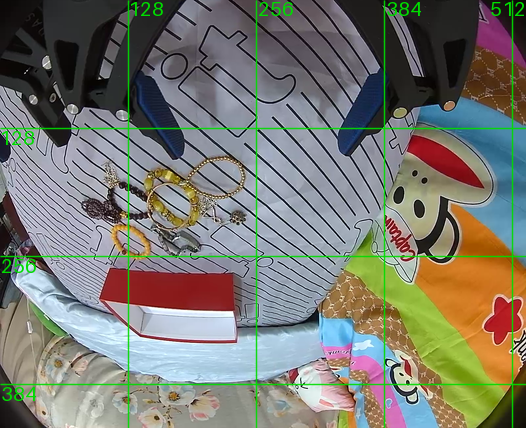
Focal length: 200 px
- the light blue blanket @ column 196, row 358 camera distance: 56.0 cm
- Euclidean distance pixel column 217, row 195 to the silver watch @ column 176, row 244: 10.0 cm
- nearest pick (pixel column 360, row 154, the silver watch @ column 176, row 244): pixel column 360, row 154
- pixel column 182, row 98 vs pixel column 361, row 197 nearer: pixel column 182, row 98
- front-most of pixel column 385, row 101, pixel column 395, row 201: pixel column 385, row 101
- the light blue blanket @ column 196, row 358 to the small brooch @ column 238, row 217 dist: 64.4 cm
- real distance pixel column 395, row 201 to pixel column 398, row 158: 6.4 cm
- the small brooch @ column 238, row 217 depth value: 23.1 cm
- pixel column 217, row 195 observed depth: 22.1 cm
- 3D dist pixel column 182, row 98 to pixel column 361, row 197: 23.7 cm
